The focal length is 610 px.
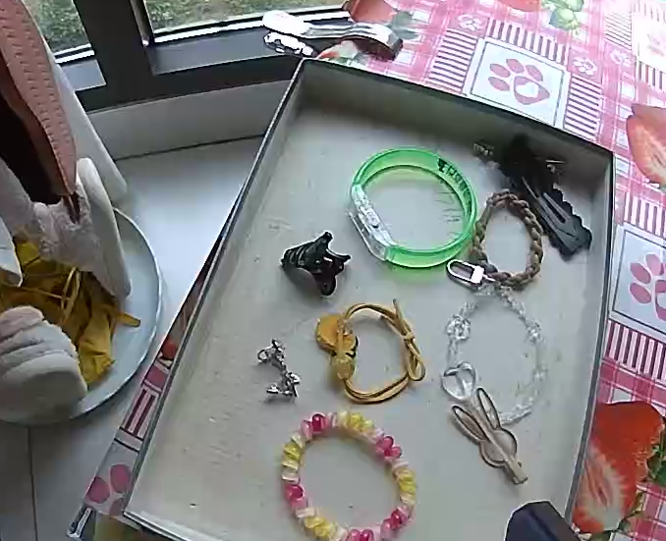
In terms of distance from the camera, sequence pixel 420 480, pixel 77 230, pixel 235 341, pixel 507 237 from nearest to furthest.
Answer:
pixel 420 480 → pixel 235 341 → pixel 507 237 → pixel 77 230

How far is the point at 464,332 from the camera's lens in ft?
1.092

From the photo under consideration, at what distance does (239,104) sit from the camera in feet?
3.243

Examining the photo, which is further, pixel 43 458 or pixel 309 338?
pixel 43 458

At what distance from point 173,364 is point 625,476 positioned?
261 mm

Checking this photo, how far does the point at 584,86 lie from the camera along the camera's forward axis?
1.401 ft

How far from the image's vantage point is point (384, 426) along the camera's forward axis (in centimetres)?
30.9

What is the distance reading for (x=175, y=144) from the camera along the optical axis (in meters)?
1.043

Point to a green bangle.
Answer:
(413, 207)

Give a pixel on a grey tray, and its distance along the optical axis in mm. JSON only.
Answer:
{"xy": [232, 287], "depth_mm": 338}

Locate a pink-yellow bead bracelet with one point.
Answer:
(346,481)

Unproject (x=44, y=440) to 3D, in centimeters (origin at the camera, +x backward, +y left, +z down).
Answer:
(-82.1, 43.5, 25.5)

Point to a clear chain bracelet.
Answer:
[495, 358]

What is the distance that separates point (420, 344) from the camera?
32.9 centimetres

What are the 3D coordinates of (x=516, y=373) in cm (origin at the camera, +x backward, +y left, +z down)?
(-32.6, -10.4, 5.5)

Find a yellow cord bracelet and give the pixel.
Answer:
(369,351)

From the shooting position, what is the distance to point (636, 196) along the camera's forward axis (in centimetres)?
38.8

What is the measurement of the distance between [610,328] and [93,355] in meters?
0.713

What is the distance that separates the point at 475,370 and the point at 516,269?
0.227 ft

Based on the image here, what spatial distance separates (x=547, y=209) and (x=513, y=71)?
12.6cm

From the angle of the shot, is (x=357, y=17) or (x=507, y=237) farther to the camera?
(x=357, y=17)

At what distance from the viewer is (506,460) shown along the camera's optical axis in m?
0.300
